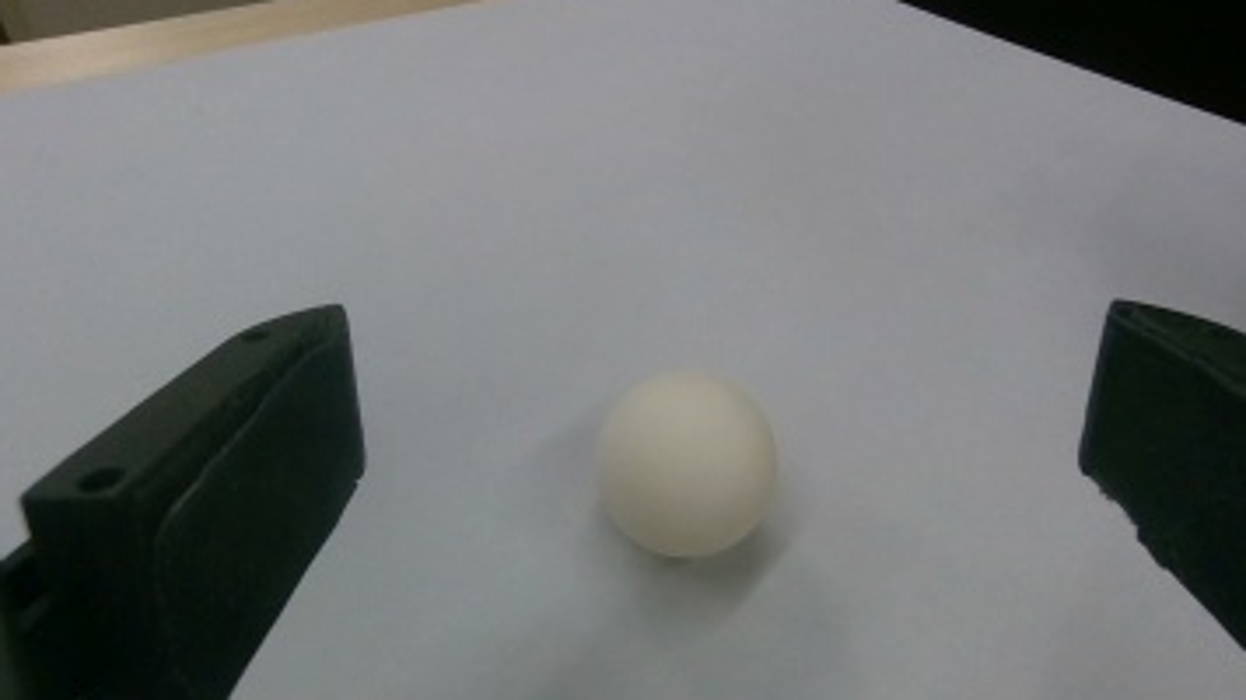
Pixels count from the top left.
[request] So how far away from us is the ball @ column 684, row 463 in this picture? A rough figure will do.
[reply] 6 in
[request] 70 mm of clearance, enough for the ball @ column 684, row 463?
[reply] yes
